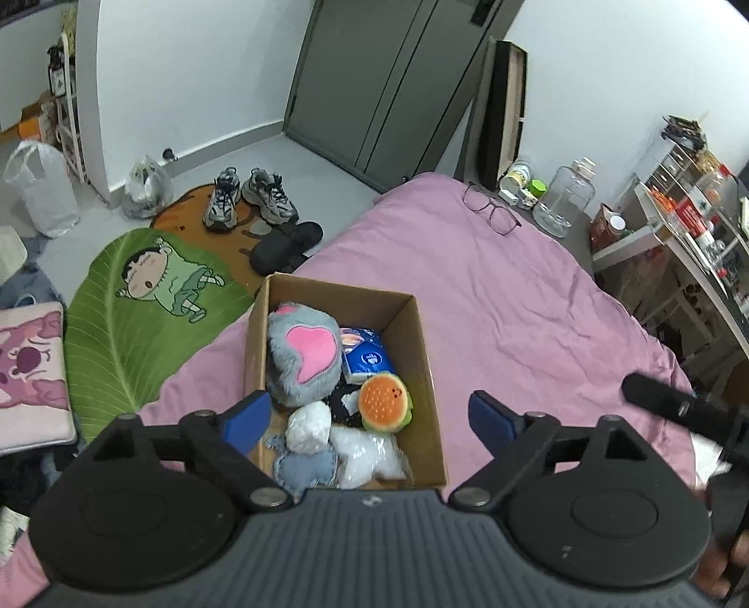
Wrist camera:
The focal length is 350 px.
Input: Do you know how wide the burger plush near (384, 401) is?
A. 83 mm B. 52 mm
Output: B
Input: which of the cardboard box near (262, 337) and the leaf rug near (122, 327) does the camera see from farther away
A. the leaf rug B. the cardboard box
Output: A
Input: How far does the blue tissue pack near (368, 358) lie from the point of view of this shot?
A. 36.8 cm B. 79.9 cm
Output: A
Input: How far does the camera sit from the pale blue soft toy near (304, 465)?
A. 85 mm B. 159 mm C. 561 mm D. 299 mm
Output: D
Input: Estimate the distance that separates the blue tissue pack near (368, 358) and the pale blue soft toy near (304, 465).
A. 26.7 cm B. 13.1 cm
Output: B
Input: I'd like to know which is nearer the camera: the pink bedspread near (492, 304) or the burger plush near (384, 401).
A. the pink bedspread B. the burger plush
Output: B
